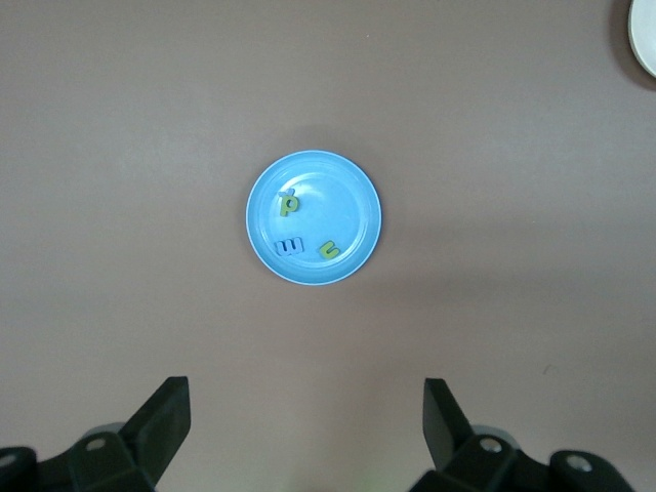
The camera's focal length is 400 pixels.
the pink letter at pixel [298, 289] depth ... Not visible.
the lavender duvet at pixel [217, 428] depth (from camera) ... No lavender duvet in this image.
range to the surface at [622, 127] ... 0.597 m.
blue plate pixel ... [354, 196]
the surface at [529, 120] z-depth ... 0.594 m.
